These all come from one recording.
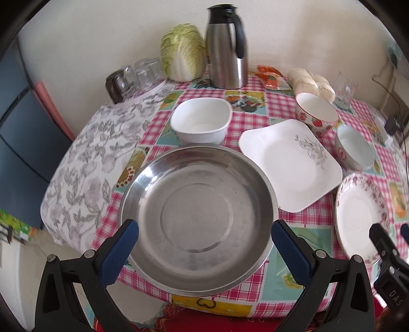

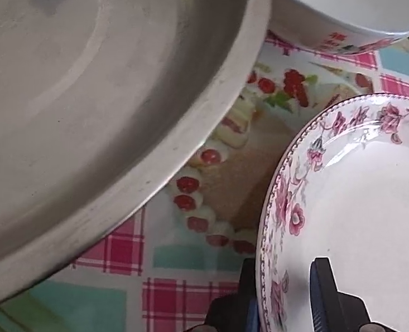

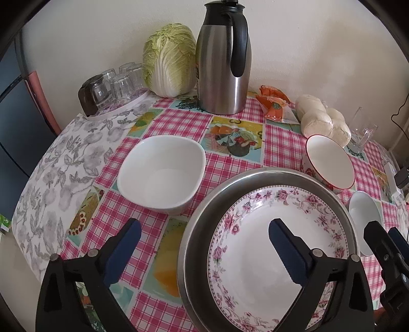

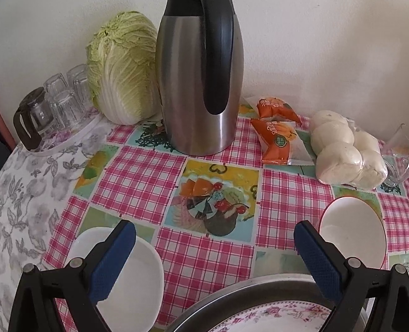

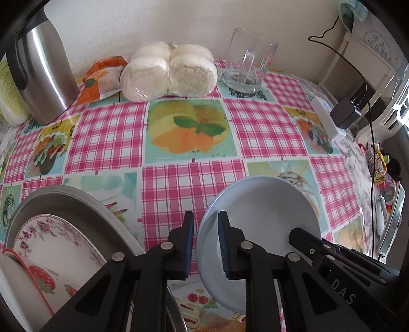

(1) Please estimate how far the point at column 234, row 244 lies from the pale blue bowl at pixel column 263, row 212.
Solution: 7 centimeters.
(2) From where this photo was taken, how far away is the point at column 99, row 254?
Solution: 8 centimeters.
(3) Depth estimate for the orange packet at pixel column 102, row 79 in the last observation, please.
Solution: 19 centimeters.
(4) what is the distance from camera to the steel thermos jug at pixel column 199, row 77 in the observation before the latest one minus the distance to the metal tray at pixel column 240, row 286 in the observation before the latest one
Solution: 7 centimeters.
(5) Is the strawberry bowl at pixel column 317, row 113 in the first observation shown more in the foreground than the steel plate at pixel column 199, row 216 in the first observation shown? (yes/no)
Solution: No.
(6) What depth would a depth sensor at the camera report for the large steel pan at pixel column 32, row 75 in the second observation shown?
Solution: 12 centimeters.
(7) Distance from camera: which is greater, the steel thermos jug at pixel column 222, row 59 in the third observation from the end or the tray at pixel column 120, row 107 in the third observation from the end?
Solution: The tray.
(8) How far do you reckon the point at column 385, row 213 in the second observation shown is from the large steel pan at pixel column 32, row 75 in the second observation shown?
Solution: 17 centimeters.
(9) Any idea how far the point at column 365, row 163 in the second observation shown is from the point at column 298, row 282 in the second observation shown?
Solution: 7 centimeters.
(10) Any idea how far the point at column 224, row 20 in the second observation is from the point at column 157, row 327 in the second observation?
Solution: 12 centimeters.
